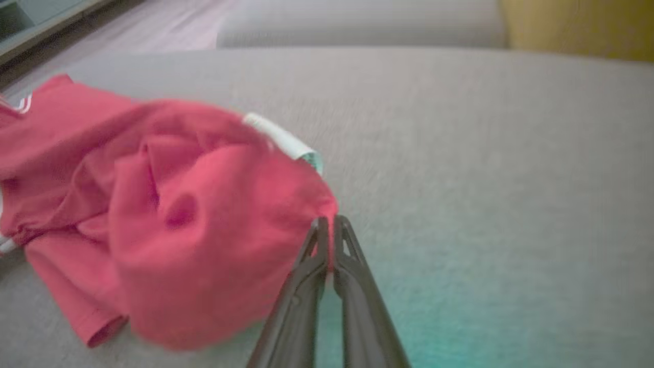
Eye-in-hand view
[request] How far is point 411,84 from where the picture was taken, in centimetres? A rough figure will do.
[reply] Roughly 22 cm.
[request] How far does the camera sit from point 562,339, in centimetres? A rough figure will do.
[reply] Roughly 10 cm.
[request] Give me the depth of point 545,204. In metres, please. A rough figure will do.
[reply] Roughly 0.13 m.
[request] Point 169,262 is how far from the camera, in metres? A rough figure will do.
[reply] Roughly 0.09 m.
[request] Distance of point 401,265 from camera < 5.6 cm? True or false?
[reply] False.
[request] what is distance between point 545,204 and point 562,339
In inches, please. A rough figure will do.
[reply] Roughly 3 in.
